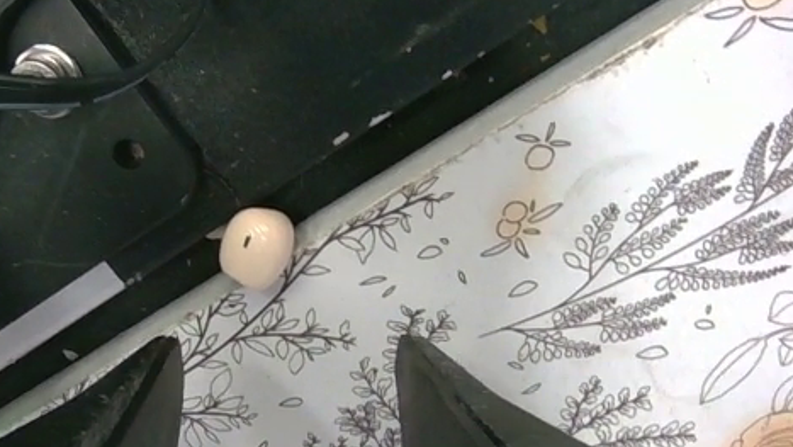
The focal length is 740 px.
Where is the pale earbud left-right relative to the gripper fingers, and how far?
It's 0.7 centimetres to the left.
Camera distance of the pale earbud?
Maybe 16.0 centimetres.
